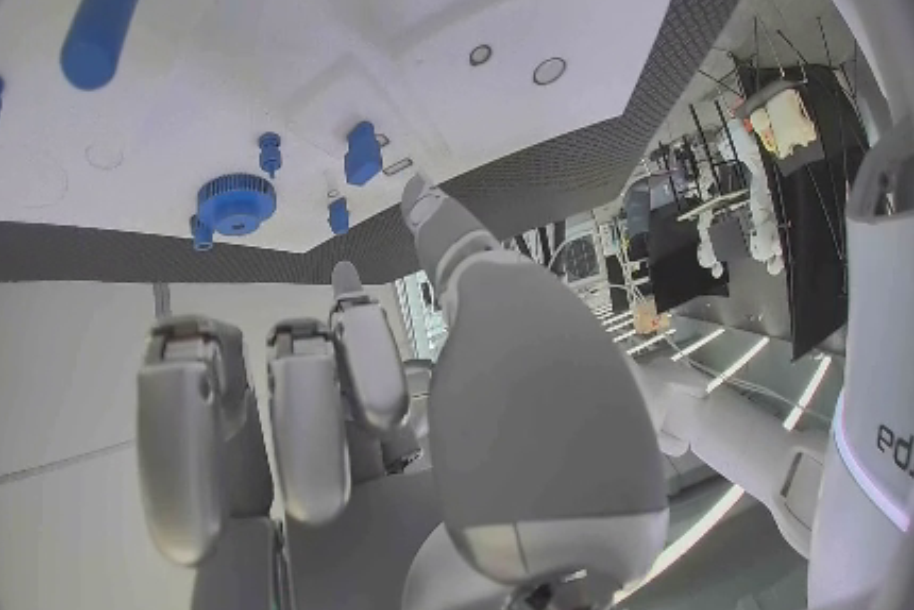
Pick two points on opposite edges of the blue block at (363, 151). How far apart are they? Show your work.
True size ≈ 3.3 cm
Endpoints: (363, 122), (363, 183)
Size in the image = 183 - 122 = 61 px
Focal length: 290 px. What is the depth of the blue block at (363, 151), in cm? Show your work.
Distance = focal length · true size / size in the image = 290 · 3.3 / 61 = 15.7 cm
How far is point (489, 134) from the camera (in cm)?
21.2
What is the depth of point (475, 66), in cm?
13.8
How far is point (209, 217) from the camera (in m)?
0.176
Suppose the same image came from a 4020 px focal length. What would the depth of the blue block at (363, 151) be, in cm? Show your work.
Distance = focal length · true size / size in the image = 4020 · 3.3 / 61 = 217.5 cm
